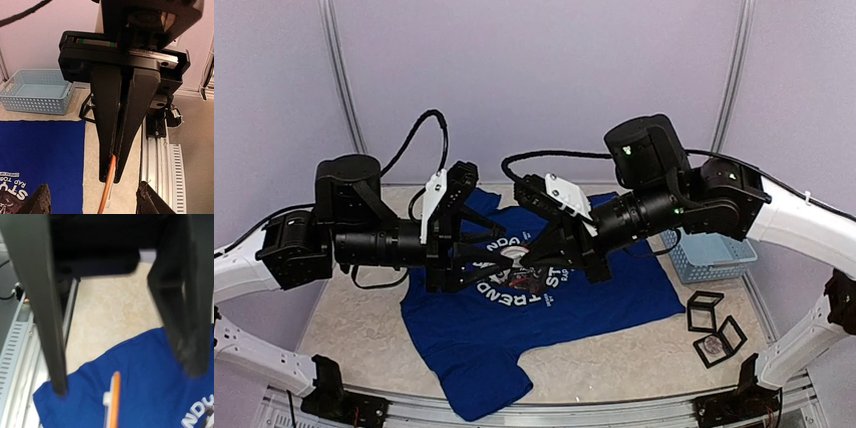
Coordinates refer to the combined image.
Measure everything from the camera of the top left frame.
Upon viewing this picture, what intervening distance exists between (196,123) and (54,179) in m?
0.525

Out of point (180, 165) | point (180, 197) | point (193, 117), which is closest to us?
point (180, 197)

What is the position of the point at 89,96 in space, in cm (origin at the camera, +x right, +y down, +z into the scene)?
(-7.0, -4.1, 68.5)

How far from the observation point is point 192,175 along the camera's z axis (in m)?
0.449

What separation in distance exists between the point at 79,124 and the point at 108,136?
49.8 cm

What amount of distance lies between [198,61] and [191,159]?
0.428 meters

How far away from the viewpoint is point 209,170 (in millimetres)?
454

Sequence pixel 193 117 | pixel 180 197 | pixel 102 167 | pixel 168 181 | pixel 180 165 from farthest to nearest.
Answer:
pixel 193 117
pixel 180 165
pixel 168 181
pixel 180 197
pixel 102 167

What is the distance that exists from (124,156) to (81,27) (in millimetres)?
664

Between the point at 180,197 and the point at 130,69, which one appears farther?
the point at 180,197

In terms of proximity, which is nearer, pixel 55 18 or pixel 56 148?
pixel 56 148

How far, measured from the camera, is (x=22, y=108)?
2.057 ft

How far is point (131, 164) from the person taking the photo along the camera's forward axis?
0.485 meters

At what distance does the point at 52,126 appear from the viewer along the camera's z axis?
588mm

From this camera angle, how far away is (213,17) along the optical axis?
54.4cm

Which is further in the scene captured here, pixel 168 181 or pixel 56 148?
pixel 56 148

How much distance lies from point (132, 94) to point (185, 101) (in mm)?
675

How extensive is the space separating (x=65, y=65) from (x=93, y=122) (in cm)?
49.2

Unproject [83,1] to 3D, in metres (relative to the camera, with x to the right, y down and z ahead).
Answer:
(-0.082, -0.405, 0.589)

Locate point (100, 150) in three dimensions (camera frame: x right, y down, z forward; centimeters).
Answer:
(-0.4, 2.9, 11.4)

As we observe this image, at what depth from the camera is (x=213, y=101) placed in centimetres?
70.7

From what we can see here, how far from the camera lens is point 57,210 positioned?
1.210 ft

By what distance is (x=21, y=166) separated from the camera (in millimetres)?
456
